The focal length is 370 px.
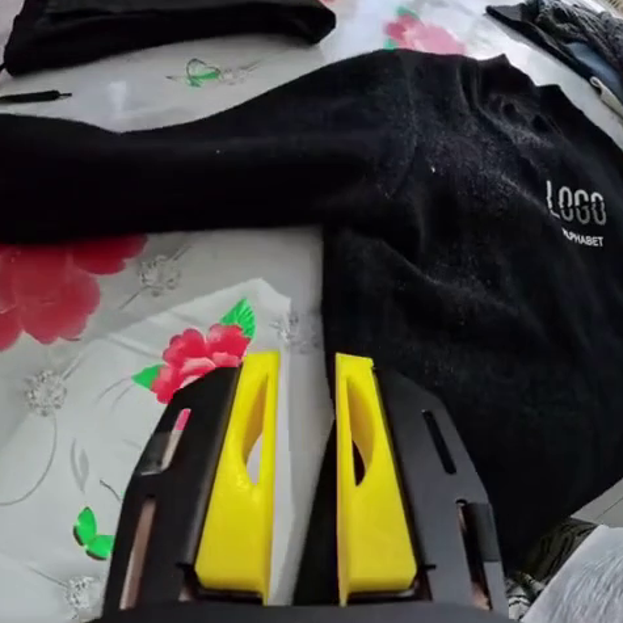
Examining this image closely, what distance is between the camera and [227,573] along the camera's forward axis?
0.056 meters

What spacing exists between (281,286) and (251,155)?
0.102 meters

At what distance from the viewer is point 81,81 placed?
12.63 inches

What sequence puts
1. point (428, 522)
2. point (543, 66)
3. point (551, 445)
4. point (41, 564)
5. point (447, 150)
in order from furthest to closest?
1. point (543, 66)
2. point (447, 150)
3. point (551, 445)
4. point (41, 564)
5. point (428, 522)

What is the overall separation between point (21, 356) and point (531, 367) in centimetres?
42.0

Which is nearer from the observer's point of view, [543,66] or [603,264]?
[603,264]

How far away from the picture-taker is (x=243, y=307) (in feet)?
0.901

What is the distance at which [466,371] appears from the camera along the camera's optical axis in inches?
10.76

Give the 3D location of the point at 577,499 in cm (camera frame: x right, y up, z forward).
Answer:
(25.9, -17.3, 26.8)

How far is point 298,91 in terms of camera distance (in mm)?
334

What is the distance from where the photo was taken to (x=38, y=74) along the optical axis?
0.318 metres

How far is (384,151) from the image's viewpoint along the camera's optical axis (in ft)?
0.985

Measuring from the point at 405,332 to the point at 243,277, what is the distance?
132 mm

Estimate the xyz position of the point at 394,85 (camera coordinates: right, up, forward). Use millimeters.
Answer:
(83, 233, 338)

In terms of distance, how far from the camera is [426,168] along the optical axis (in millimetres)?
316

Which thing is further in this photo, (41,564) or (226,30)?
(226,30)

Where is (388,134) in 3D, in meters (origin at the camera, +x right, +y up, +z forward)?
(0.067, 0.158, 0.306)

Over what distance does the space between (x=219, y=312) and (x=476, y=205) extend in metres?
0.249

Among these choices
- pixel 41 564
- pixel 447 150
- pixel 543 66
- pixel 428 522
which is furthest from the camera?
pixel 543 66

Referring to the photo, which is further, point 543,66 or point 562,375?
point 543,66

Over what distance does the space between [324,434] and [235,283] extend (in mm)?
131

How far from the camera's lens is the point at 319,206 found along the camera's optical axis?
0.970 feet

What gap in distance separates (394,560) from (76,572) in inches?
10.01
